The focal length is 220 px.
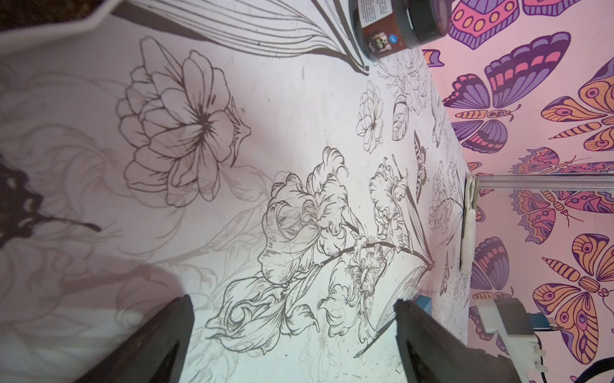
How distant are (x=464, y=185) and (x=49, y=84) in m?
0.763

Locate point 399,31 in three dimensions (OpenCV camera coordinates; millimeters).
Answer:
(71, -117, 174)

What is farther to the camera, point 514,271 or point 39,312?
point 514,271

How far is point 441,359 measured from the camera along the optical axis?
0.252ft

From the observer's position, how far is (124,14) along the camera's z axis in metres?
0.075

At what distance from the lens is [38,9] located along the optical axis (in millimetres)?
57

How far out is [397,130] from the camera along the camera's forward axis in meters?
0.266

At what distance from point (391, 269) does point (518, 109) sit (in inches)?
17.83

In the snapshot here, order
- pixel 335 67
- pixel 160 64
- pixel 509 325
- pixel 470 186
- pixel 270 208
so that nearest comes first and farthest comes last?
1. pixel 160 64
2. pixel 270 208
3. pixel 335 67
4. pixel 509 325
5. pixel 470 186

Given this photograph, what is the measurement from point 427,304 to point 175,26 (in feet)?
1.373

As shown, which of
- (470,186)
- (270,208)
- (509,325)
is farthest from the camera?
(470,186)

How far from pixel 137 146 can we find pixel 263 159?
0.058m

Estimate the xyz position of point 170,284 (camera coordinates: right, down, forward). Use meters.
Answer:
(-0.056, 0.036, 0.090)

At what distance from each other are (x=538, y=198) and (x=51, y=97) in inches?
41.32

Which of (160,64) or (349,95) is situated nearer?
(160,64)

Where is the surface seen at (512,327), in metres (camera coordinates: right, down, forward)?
(0.240, 0.149, 0.274)

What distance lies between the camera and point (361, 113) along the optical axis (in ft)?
0.661

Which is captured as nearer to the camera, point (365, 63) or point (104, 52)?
point (104, 52)

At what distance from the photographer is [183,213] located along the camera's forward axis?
0.303 feet

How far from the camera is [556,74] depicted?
374mm

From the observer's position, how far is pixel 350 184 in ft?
0.627

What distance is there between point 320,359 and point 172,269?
13.3 centimetres

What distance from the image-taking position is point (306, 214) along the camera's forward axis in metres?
0.150
